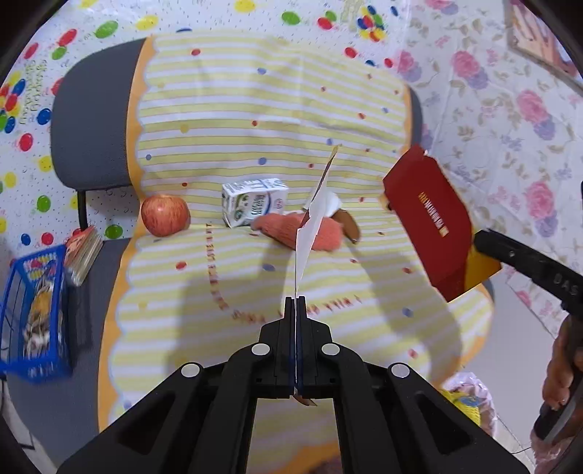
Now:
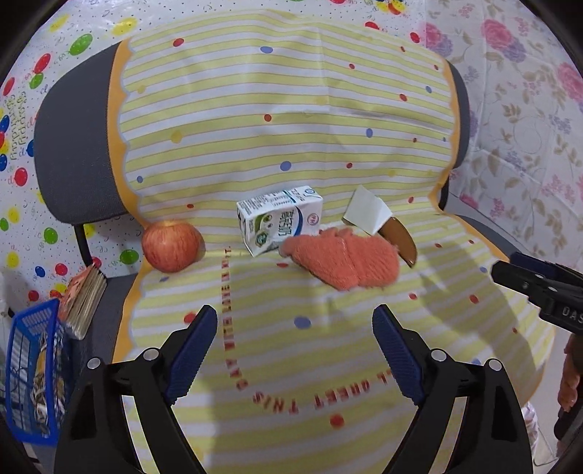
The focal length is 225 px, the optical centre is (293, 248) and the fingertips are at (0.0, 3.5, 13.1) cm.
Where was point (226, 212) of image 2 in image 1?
[213, 192]
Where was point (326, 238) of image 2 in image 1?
[288, 216]
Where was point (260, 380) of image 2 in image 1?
[237, 303]
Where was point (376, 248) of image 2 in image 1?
[325, 224]
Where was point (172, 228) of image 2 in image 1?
[170, 199]
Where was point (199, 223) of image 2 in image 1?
[189, 200]
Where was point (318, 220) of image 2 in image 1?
[283, 205]
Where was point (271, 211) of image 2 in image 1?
[249, 192]
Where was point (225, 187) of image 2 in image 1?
[215, 172]
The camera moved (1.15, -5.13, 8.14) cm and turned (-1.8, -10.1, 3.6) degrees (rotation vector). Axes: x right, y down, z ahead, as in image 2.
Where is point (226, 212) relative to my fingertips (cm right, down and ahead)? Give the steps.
In image 1: (213, 192)
Lens distortion: too large to triangulate
Estimated depth ≈ 29.1 cm
Right of the camera ≈ -9.0 cm
Down from the camera ≈ -4.9 cm
Offset = (right, down, depth) − fingertips = (-9.0, -4.9, 29.1) − (0.0, 3.5, 13.1) = (-9.0, -8.4, 16.0) cm
Would the fingertips close on that exact spot? no
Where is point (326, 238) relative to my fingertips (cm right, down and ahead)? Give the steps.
In image 1: (288, 216)
Lens distortion: small
Corrected for the turn = (288, 216) rotated by (1.8, 10.1, -3.6) degrees = (326, 207)
Disparity in y = 207 − 238 = -31 px
Pixels from centre = 207 − 248 = -41 px
Depth = (focal length × move down − pixels from centre × move ahead) / disparity = (225 × (-5.13) − (-41) × 8.14) / (-31) = (-1154.25 − (-333.74)) / (-31) = -820.51 / (-31) = 26.5 cm
Right of the camera = (x − centre x) × depth / focal length = (326 − 293) × 26.5 / 225 = 3.9 cm
Down from the camera = (y − centre y) × depth / focal length = (238 − 248) × 26.5 / 225 = -1.2 cm
Offset = (right, down, depth) − fingertips = (3.9, -1.2, 26.5) − (0.0, 3.5, 13.1) = (3.9, -4.7, 13.4) cm
Would the fingertips close on that exact spot? no
